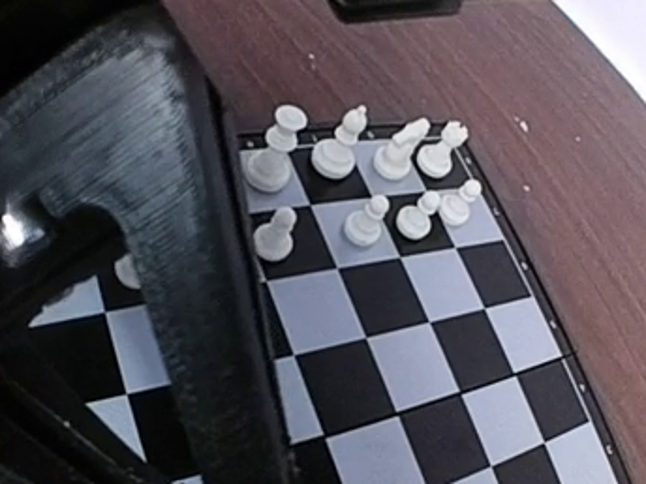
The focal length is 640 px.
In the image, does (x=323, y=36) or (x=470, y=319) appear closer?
(x=470, y=319)

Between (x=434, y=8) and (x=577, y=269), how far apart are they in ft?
0.946

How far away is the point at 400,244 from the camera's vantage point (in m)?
0.279

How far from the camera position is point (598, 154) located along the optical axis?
1.343ft

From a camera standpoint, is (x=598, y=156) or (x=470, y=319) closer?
(x=470, y=319)

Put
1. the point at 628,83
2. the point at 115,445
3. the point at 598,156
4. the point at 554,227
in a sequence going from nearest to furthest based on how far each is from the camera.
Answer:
the point at 115,445, the point at 554,227, the point at 598,156, the point at 628,83

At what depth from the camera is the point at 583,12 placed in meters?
0.533

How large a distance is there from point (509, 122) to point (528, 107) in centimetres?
3.0

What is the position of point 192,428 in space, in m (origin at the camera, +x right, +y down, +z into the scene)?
(-0.015, 0.021, 0.070)

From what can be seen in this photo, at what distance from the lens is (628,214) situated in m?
0.387

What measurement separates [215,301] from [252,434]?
0.017 meters

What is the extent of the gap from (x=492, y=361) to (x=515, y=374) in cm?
1.2

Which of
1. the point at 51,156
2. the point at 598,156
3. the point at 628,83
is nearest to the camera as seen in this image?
the point at 51,156

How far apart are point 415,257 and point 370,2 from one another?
204 mm

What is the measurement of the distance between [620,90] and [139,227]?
507mm

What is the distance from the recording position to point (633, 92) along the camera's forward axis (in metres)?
0.487

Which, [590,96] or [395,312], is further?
[590,96]

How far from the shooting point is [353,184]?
289 millimetres

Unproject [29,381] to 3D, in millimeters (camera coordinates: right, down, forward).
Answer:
(-47, 22, 92)

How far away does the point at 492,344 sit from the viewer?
268mm

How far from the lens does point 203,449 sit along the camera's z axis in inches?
2.80

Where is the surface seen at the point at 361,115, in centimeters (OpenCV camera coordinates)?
(1.6, -5.3, 26.4)

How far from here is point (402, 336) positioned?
254mm
